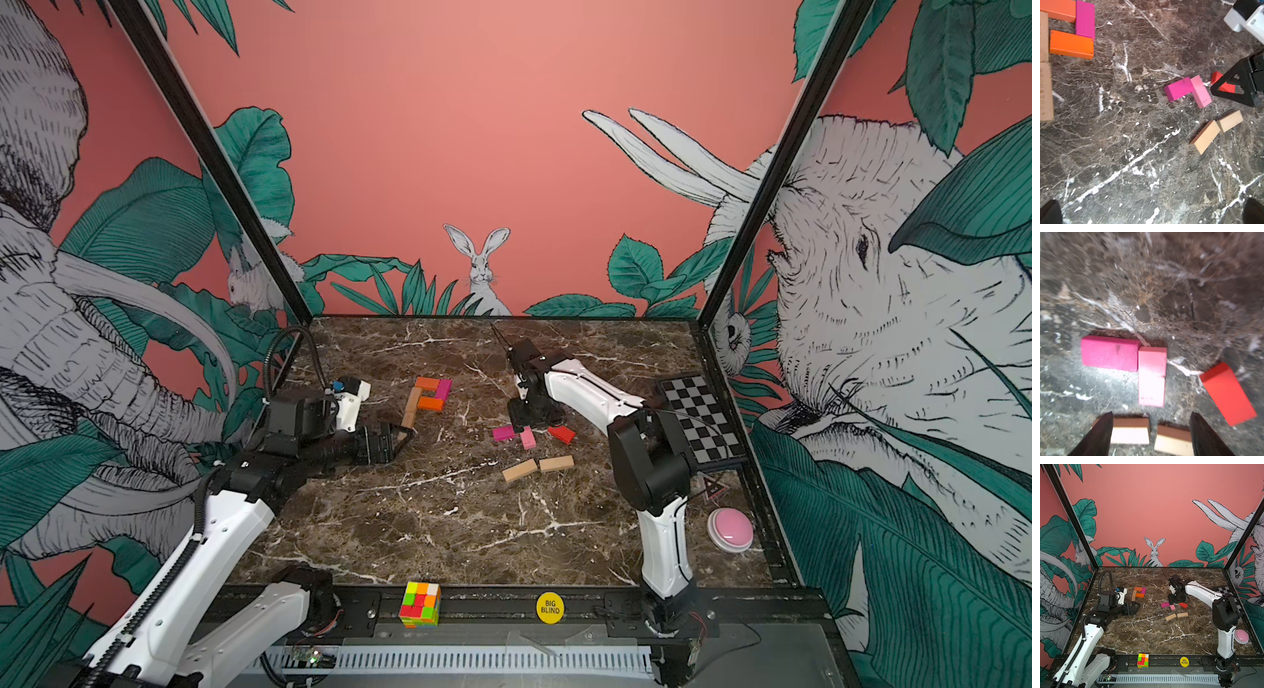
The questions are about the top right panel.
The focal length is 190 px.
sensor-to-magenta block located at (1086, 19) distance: 29 cm.
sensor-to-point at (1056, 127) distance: 25 cm.
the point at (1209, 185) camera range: 36 cm.
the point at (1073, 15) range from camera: 28 cm.
